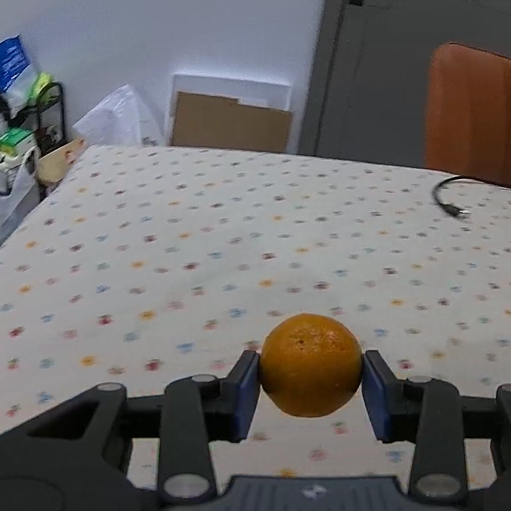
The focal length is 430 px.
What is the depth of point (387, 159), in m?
1.72
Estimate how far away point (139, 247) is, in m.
0.29
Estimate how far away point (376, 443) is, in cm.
19.9
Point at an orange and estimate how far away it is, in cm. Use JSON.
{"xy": [310, 358], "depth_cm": 13.3}
